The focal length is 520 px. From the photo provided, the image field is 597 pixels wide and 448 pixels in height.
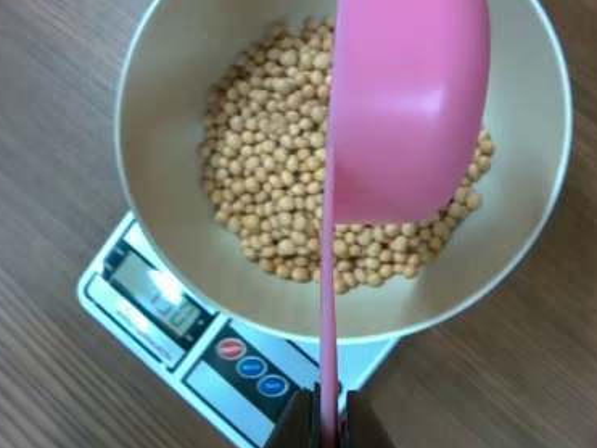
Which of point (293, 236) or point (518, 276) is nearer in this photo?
point (293, 236)

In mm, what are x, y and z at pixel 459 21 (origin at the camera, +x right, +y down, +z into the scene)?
(34, -42, 107)

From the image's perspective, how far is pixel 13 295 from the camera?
31.1 cm

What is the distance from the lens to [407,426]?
272mm

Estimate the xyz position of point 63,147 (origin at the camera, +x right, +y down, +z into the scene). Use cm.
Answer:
(-13.8, -4.5, 31.7)

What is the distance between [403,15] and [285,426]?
3.26 inches

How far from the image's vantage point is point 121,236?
0.285 m

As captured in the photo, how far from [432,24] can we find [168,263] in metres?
0.126

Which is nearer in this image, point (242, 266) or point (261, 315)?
point (261, 315)

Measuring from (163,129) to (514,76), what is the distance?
0.147 m

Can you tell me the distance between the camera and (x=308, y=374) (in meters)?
0.261

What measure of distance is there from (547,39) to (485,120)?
5.6cm

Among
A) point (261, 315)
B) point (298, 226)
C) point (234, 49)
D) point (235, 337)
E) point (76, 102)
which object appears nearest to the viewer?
point (261, 315)

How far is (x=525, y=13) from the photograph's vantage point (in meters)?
0.187

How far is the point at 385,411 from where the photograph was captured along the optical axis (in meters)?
0.274

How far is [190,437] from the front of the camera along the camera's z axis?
0.287 m

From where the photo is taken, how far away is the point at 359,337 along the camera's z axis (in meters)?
0.181

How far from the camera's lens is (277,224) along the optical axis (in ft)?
0.768

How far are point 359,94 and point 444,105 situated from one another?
0.018 metres

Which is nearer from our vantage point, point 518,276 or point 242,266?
point 242,266

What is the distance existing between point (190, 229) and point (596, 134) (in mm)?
220

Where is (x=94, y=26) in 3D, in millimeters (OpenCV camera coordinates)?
(-123, -119, 323)

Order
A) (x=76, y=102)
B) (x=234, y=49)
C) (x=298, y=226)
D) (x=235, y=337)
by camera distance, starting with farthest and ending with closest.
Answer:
1. (x=76, y=102)
2. (x=235, y=337)
3. (x=234, y=49)
4. (x=298, y=226)
